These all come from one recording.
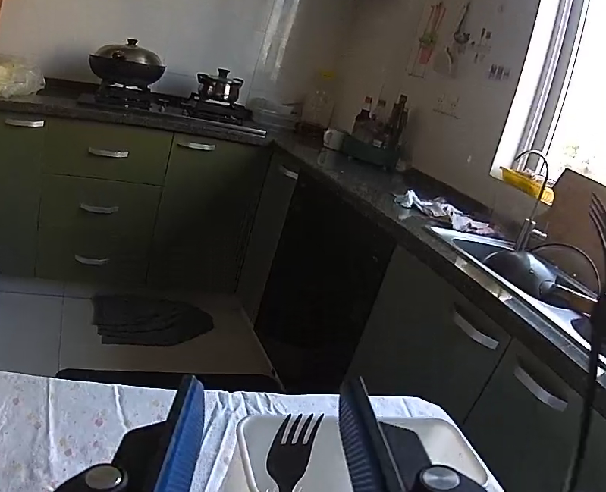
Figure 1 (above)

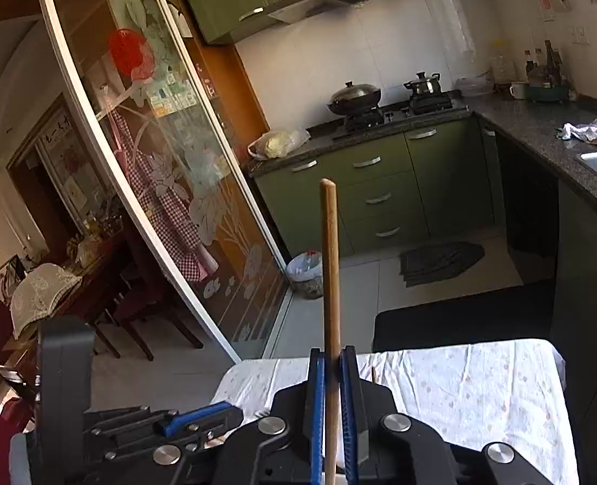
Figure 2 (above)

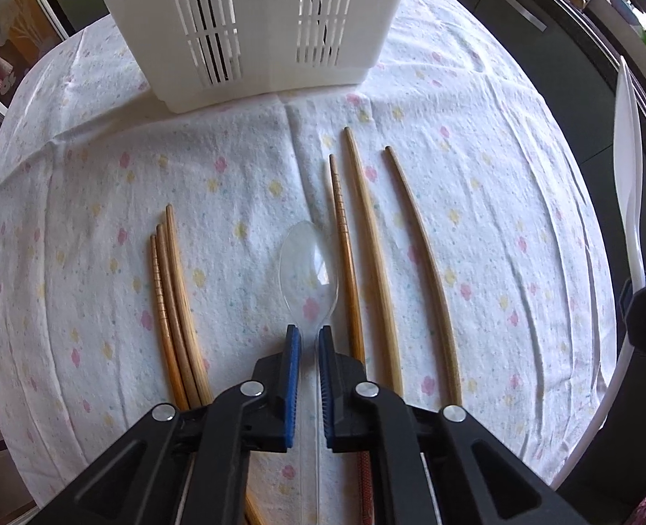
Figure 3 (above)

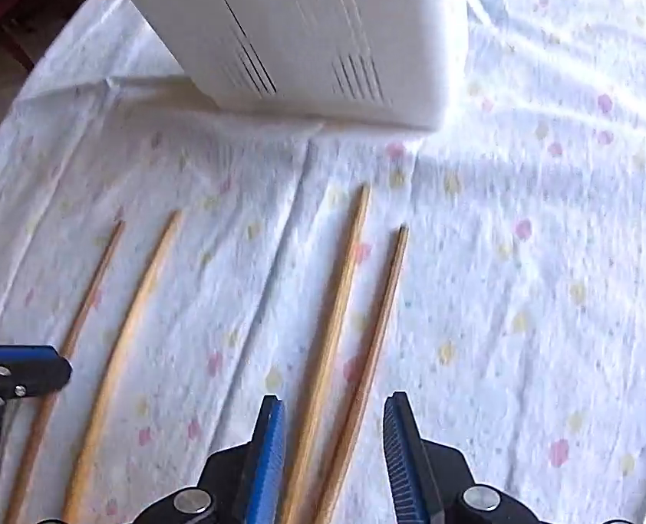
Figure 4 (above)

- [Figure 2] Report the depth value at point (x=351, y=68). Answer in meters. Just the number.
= 1.99
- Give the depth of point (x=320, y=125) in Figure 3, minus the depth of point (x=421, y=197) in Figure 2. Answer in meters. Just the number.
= -1.63
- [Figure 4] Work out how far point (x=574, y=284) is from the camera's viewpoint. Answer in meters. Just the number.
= 0.17
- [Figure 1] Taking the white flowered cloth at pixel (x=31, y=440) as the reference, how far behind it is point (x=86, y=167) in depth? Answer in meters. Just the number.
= 1.27
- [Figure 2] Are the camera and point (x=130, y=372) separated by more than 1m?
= yes
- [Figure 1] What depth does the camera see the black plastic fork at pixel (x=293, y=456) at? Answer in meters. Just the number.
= 0.25
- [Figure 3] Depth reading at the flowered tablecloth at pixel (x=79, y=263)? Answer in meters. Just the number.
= 0.12
